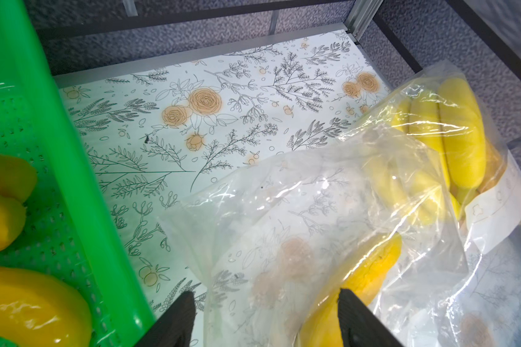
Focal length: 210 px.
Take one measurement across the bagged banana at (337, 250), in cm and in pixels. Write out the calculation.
Actual span: about 24.6 cm
Endpoints: (206, 293), (452, 214)
Span in the image = sqrt((452 - 206)^2 + (293 - 214)^2) = 258 px
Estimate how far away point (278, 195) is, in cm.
23.5
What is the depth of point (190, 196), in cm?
21.2
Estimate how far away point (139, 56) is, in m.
0.27
